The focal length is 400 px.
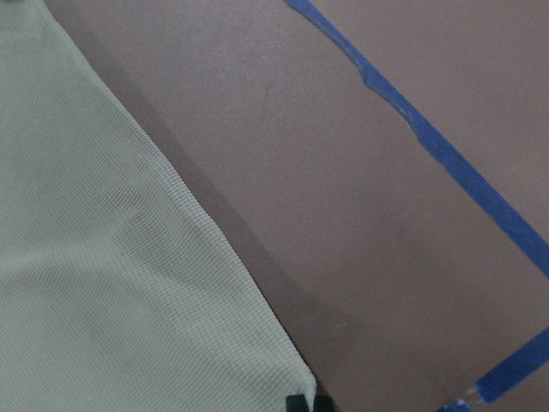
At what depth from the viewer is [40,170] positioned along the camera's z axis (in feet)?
0.778

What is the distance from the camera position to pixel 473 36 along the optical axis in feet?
0.642

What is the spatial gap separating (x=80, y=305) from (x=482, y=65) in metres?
0.240

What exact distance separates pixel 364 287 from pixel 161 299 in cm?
10.0

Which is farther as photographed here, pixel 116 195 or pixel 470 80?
pixel 116 195

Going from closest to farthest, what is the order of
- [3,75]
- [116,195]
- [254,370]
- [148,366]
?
[254,370]
[148,366]
[116,195]
[3,75]

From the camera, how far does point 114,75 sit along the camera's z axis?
24.0cm

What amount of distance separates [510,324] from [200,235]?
14.7 centimetres

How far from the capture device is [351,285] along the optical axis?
0.618ft

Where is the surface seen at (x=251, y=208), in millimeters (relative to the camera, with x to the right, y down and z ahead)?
(-12, 2, 206)

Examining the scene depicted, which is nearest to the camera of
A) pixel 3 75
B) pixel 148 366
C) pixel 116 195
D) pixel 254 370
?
pixel 254 370

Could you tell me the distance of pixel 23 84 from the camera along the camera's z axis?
252 mm

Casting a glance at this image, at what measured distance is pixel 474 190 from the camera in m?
0.183

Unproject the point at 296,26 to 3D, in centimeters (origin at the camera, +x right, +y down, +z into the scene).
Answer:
(1.1, -9.8, 21.8)

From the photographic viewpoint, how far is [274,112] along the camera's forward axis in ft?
0.696

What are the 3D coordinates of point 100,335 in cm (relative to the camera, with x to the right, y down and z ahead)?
(-9.2, 6.8, 20.8)

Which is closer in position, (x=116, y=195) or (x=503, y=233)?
(x=503, y=233)

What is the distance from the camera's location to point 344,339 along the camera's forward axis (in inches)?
7.28

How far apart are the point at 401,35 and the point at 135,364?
0.706ft

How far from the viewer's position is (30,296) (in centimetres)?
22.2

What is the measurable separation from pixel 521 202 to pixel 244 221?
0.427 feet

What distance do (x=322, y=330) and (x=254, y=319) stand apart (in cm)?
3.3

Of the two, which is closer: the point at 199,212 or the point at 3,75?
the point at 199,212
